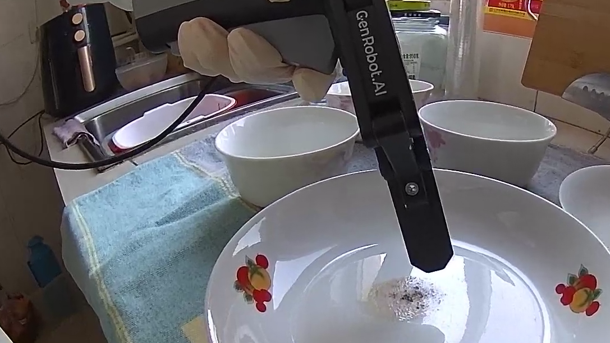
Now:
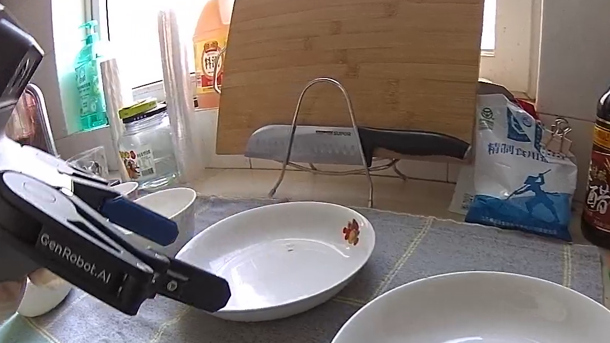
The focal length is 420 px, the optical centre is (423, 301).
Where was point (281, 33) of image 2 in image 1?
out of view
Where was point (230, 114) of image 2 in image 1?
[550, 45]
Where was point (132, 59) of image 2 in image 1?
out of view
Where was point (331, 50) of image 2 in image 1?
out of view
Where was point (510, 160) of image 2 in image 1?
out of view
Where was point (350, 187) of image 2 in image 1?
out of view
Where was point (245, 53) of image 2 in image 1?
out of view
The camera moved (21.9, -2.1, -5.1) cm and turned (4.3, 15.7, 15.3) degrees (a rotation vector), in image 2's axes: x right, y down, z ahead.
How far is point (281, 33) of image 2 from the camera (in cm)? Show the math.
Match in image 1: out of view, so can't triangulate
Depth by eye ≈ 44.6 cm
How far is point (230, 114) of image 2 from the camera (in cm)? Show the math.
Match in image 1: (550, 45)
Lens distortion: too large to triangulate
Depth by eye ≈ 49.4 cm
